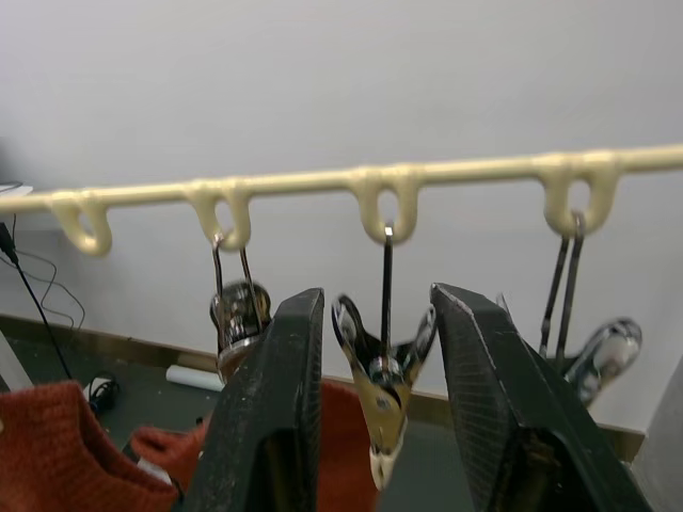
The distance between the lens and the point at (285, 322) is 8.1 cm.
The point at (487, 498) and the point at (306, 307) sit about 4.7 cm from each other.
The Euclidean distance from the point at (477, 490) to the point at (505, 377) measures 2.4 cm.
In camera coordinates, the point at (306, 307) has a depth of 8.7 cm.
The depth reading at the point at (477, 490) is 7.3 cm.
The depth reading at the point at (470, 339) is 7.9 cm.
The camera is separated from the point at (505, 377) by 6.6 cm.
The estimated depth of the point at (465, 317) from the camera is 8.3 cm.
